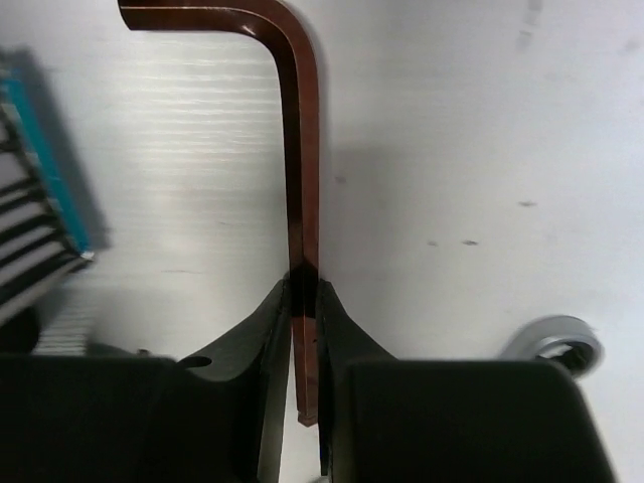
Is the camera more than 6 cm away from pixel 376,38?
yes

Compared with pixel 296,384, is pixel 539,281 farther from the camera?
no

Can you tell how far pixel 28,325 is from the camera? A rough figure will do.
16 cm

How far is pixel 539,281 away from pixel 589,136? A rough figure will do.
6 cm

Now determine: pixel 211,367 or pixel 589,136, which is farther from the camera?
pixel 589,136

